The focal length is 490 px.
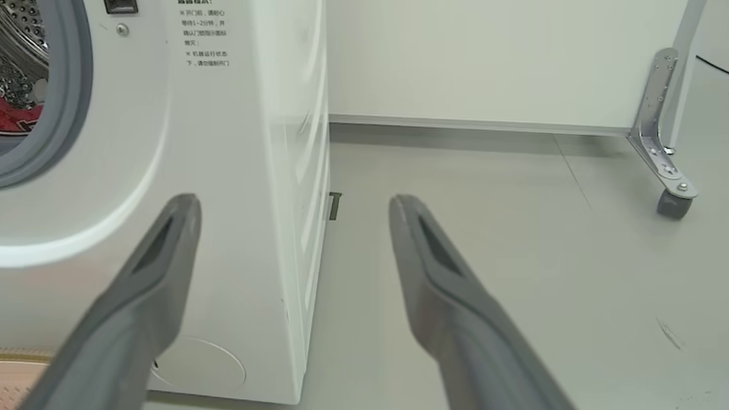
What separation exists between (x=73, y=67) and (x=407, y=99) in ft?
2.270

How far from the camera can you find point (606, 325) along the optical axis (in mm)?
710

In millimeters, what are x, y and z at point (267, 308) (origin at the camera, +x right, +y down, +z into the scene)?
(-90, 95, 440)

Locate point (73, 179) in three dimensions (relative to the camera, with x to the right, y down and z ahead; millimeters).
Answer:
(-244, -22, 371)

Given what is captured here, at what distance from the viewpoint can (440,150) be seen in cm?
106.6

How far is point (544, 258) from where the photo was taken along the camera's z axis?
0.812 meters

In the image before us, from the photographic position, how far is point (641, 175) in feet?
3.309

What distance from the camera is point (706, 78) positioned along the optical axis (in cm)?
139.9

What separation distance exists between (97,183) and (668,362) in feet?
2.291

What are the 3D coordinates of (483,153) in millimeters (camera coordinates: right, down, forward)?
(239, -110, 1065)

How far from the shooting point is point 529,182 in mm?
980

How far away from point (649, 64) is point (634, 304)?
0.410 m

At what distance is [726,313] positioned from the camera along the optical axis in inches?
29.12

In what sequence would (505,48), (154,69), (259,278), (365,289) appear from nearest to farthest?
(154,69), (259,278), (365,289), (505,48)

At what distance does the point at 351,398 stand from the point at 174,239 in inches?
21.48

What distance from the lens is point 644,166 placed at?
103.9cm

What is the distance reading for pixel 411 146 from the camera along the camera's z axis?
107.4cm

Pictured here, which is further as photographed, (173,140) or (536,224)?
(536,224)

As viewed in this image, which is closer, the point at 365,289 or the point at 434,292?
the point at 434,292

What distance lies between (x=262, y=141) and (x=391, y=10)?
0.585 meters

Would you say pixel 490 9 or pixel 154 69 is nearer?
pixel 154 69

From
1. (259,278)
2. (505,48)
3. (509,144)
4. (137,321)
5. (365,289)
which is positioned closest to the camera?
(137,321)
